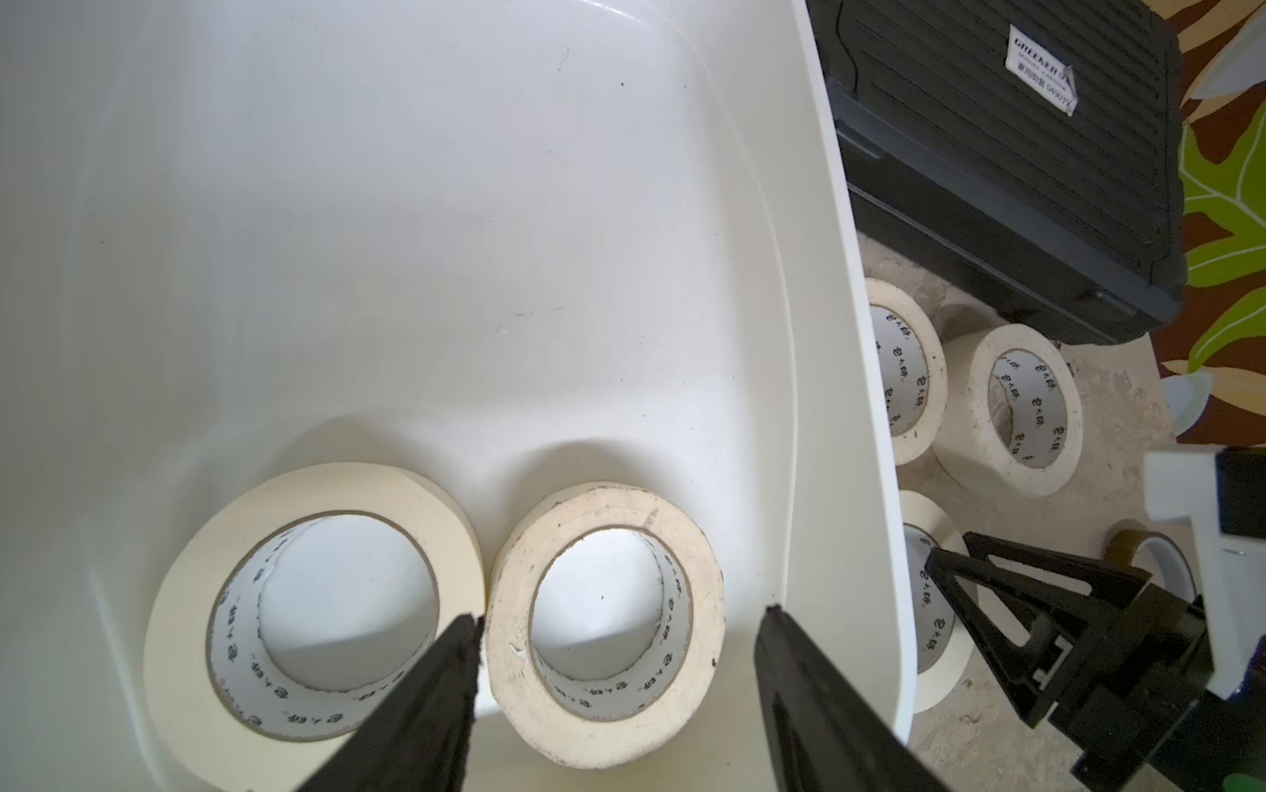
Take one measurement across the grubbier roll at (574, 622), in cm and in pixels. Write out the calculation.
Actual size ≈ 11.5 cm
Endpoints: (488, 611), (722, 643)
Size in the image = √((722 - 488)² + (643 - 611)²) = 236 px
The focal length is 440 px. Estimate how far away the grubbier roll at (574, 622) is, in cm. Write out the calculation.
Distance from the camera = focal length × actual size / size in the image = 440 × 11.5 / 236 = 21.4 cm
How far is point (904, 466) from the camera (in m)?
0.324
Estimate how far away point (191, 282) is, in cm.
20.6
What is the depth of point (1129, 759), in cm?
18.3
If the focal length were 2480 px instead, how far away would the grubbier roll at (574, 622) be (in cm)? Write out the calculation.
Distance from the camera = focal length × actual size / size in the image = 2480 × 11.5 / 236 = 120.8 cm
